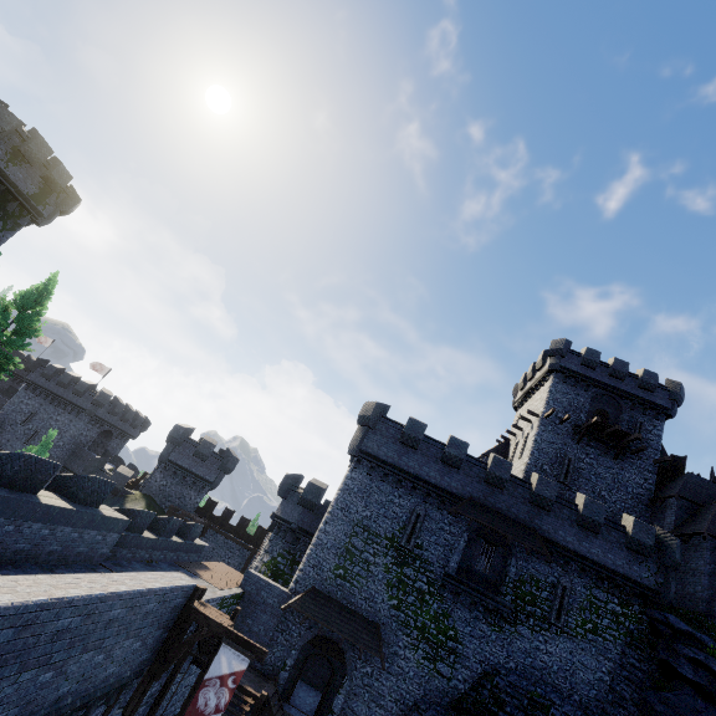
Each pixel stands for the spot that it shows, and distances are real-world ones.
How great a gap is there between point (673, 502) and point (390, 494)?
2093 centimetres

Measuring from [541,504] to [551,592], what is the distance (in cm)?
492

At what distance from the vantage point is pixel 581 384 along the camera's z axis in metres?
34.8

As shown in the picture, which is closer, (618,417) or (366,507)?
(366,507)

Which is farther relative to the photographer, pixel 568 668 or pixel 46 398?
pixel 46 398

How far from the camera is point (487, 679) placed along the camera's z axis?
20671mm

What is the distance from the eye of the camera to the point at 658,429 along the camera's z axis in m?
32.8

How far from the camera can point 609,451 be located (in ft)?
105

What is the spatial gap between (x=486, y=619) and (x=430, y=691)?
4.72 m

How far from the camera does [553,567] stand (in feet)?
76.2

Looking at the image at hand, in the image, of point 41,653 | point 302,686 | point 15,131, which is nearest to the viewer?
point 41,653

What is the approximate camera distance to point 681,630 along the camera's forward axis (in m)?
20.6

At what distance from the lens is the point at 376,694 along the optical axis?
2059 cm

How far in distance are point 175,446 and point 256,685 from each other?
78.1ft

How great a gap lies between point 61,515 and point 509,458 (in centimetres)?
3538

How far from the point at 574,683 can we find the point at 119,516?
2435cm

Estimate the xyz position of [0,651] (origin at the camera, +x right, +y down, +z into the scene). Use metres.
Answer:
(-6.24, 5.17, 7.02)

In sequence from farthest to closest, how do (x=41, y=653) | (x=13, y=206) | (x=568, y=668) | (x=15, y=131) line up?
1. (x=13, y=206)
2. (x=15, y=131)
3. (x=568, y=668)
4. (x=41, y=653)

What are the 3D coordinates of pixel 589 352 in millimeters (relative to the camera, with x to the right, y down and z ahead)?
(21031, -389, 35274)

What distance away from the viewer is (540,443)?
32415 millimetres

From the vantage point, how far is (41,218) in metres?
31.9

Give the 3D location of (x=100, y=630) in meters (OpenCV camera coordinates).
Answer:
(-6.23, 6.65, 9.65)
